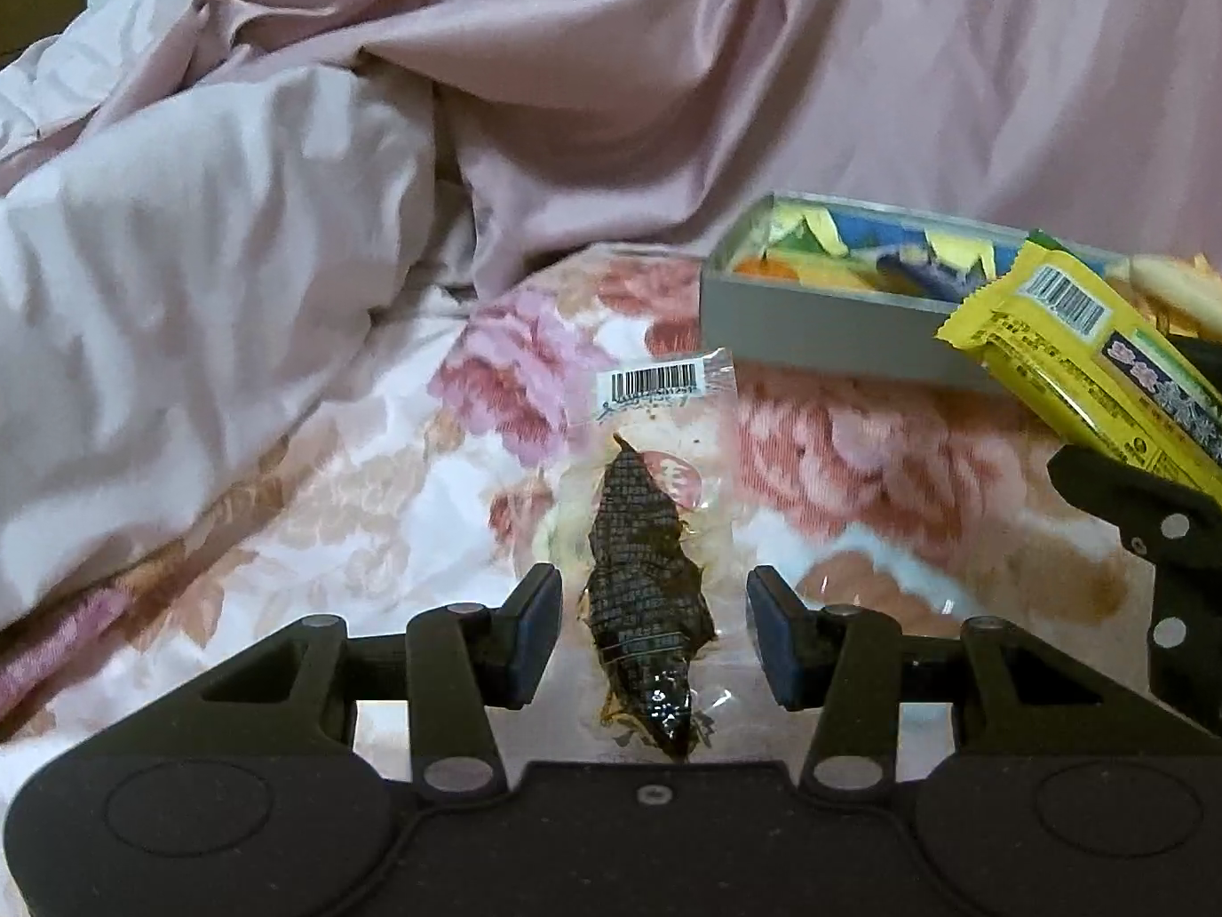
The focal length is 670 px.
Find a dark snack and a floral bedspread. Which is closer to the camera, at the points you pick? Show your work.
Dark snack: pixel (648, 594), depth ≈ 14.7 cm
Floral bedspread: pixel (364, 522), depth ≈ 27.2 cm
Depths: 14.7 < 27.2
Closer: dark snack
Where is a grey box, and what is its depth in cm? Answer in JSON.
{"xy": [817, 336], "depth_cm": 25.7}
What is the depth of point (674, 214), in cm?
48.9
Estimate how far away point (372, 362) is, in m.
0.361
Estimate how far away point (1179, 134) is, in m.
0.442
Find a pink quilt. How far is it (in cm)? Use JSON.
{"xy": [915, 34], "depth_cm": 48.9}
